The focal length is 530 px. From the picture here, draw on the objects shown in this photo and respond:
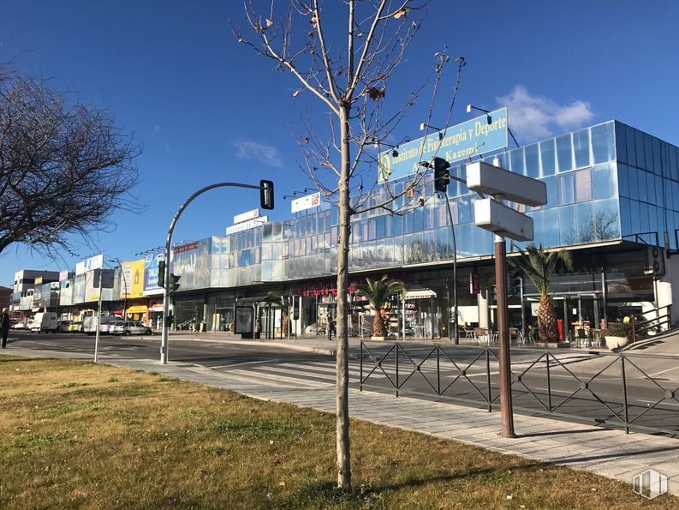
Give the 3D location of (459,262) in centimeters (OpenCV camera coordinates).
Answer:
(772, 50, 3412)

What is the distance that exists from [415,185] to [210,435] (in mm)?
3741

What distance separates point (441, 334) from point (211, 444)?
106ft

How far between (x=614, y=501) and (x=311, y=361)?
51.7 feet

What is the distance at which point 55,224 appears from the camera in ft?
41.1

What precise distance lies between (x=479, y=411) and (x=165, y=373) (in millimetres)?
8841

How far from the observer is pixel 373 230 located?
4034 cm

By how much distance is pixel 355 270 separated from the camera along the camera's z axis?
4128 centimetres

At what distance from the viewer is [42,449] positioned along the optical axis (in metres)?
5.54

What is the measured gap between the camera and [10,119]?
10.4m

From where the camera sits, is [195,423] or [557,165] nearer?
[195,423]

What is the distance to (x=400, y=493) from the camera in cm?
418

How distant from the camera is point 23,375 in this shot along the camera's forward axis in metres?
13.0

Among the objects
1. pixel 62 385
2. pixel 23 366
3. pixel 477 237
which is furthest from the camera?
pixel 477 237

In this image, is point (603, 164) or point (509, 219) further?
point (603, 164)

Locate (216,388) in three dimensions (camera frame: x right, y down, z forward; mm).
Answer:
(-2447, 2651, 10516)

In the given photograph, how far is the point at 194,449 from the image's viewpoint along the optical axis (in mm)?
5535

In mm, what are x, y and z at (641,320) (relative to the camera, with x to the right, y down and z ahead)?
(15330, 3301, 26875)

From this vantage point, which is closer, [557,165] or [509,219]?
[509,219]

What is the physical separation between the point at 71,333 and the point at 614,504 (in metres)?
62.7

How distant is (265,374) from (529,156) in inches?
865

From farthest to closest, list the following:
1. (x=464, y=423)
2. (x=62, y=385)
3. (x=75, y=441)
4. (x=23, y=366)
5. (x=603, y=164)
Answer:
(x=603, y=164) > (x=23, y=366) > (x=62, y=385) > (x=464, y=423) > (x=75, y=441)

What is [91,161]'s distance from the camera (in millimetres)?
11820
